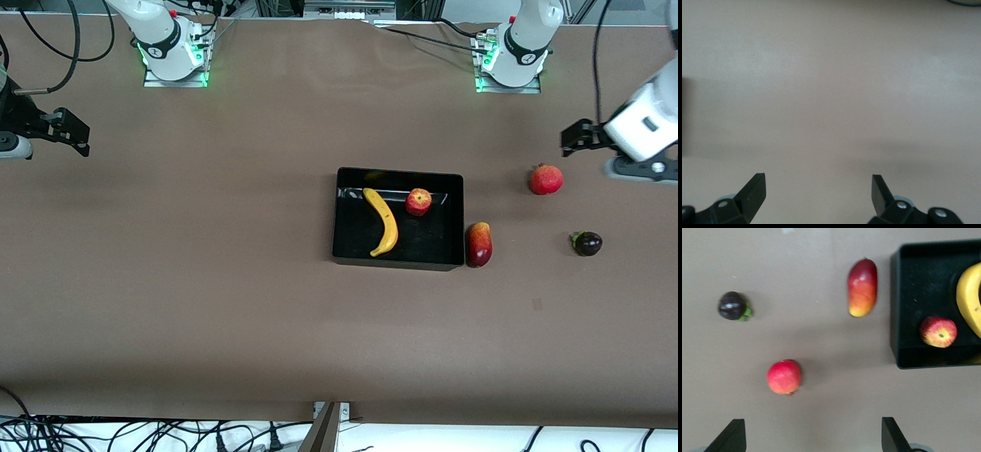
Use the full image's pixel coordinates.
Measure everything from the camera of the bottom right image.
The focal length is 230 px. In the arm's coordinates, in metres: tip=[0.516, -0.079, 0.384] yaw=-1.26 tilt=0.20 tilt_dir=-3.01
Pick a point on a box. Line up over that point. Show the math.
Box: pixel (897, 309)
Going straight down, the gripper lands at: (830, 315)
Gap right in the image ≈ 0.131 m
Gap up in the image ≈ 0.028 m
Image right, in the arm's axes = (cos(yaw), sin(yaw)) = (cos(-1.26), sin(-1.26)) = (0.306, -0.952)
Image up, in the arm's axes = (-sin(yaw), cos(yaw)) = (0.952, 0.306)
Move = gap right × image right + gap up × image up = 0.131 × (0.306, -0.952) + 0.028 × (0.952, 0.306) = (0.067, -0.116) m
Goal = tip + move = (0.516, -0.079) + (0.067, -0.116) = (0.583, -0.195) m
Length of the move = √(0.067² + (-0.116)²) = 0.134 m
Lined up to begin with (within 0.02 m)? 0.134 ≥ 0.02, so no
